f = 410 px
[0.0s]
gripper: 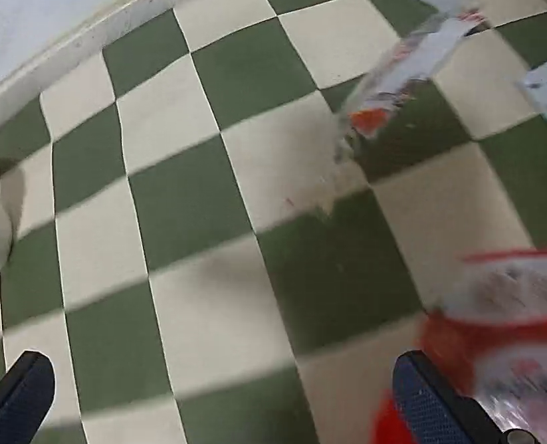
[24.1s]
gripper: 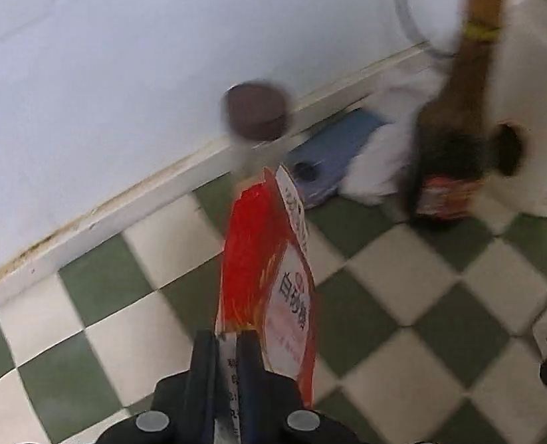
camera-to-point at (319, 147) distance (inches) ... 16.7
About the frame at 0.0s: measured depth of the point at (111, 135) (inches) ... 12.4
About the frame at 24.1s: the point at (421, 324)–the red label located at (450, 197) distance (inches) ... 4.3
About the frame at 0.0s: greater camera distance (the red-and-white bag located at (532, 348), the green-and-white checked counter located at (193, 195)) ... green-and-white checked counter
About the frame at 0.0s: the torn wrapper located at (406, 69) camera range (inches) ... 10.6
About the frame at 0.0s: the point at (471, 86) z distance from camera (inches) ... 9.9
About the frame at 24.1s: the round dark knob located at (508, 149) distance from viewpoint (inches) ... 13.7
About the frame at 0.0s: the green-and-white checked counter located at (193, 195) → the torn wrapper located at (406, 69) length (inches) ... 7.0
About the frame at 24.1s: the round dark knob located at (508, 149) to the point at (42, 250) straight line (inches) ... 18.1
